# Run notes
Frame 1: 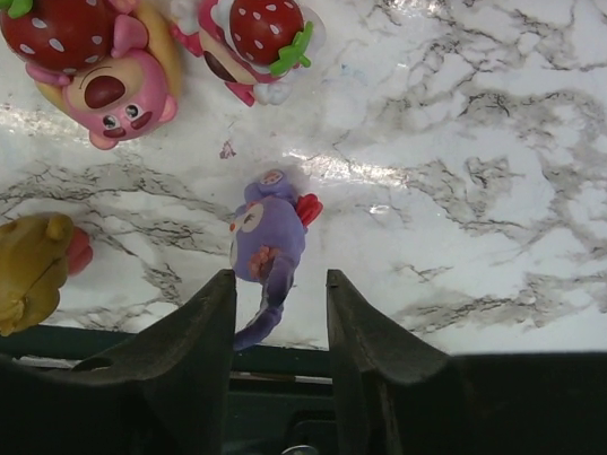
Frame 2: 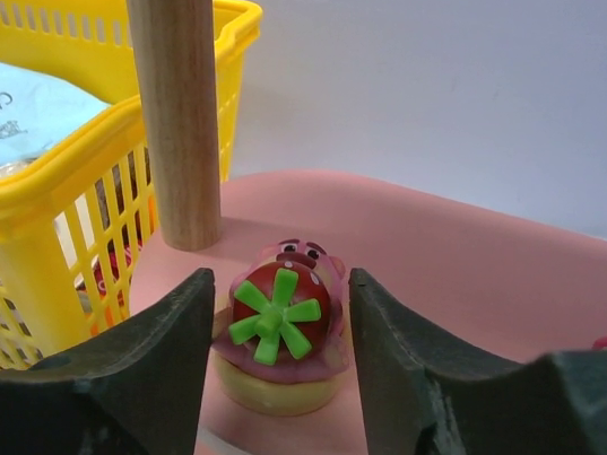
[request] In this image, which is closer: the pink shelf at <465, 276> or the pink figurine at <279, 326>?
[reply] The pink figurine.
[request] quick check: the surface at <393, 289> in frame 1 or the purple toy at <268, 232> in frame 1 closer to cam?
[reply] The purple toy at <268, 232> in frame 1.
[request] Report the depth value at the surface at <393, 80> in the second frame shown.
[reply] Approx. 496 mm.
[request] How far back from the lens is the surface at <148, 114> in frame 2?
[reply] Approx. 172 mm.
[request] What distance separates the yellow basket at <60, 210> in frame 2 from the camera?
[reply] Approx. 190 mm.
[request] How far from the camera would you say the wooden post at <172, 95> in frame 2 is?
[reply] Approx. 164 mm.
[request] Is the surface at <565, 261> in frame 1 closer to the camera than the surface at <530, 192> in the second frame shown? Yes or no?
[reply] Yes.
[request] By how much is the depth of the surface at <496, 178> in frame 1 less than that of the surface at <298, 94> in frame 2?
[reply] 286 mm.
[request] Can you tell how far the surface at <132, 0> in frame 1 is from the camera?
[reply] Approx. 148 mm.
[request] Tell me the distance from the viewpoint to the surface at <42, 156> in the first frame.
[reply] Approx. 190 mm.
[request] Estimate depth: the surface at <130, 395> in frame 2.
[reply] Approx. 73 mm.
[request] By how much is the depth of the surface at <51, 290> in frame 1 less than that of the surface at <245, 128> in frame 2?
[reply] 386 mm.
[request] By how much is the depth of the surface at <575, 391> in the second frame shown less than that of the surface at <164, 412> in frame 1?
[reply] 37 mm.
